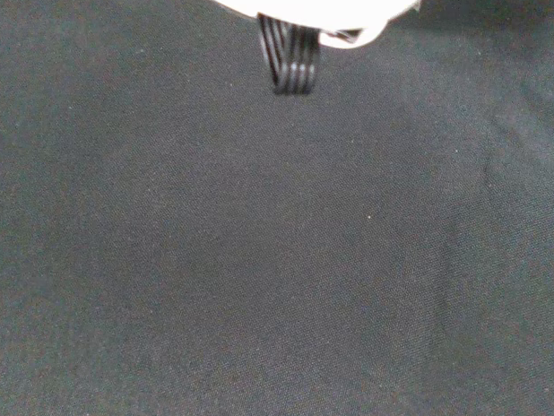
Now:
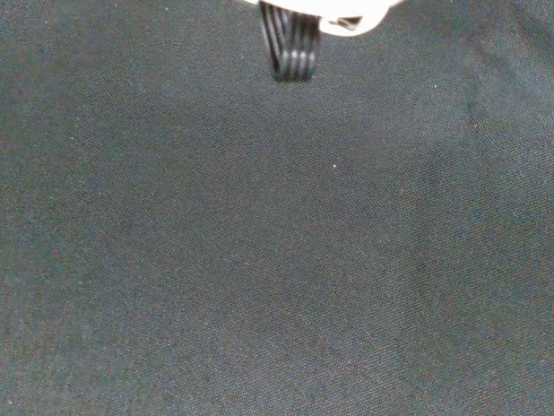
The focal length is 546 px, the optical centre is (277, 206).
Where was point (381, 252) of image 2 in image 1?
[408, 291]
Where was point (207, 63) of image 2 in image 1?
[264, 127]
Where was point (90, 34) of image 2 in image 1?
[167, 101]
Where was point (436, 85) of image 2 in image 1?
[457, 150]
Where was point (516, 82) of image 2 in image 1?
[525, 150]
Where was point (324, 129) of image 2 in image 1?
[361, 185]
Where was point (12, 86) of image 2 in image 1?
[102, 142]
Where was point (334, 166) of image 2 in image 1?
[369, 217]
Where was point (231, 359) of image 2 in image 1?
[279, 379]
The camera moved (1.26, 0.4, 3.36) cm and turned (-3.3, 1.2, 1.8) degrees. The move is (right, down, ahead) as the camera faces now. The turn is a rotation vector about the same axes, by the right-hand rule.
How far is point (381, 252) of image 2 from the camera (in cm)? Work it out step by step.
In image 1: (408, 291)
Lens distortion: small
Corrected for the turn = (408, 291) rotated by (3.3, -1.2, -1.8) degrees = (397, 255)
Parallax in x = 397 - 381 = 16 px
Pixels from centre = 397 - 277 = 120 px
Depth = (focal length * move right - pixels from centre * move ahead) / parallax = (546 * 1.26 - 120 * 3.36) / 16 = (687.96 - 403.2) / 16 = 284.76 / 16 = 17.8 cm
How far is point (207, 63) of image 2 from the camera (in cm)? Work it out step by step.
In image 1: (264, 127)
Lens distortion: small
Corrected for the turn = (264, 127) rotated by (3.3, -1.2, -1.8) degrees = (249, 95)
Parallax in x = 249 - 207 = 42 px
Pixels from centre = 249 - 277 = -28 px
Depth = (focal length * move right - pixels from centre * move ahead) / parallax = (546 * 1.26 - (-28) * 3.36) / 42 = (687.96 - (-94.08)) / 42 = 782.04 / 42 = 18.6 cm
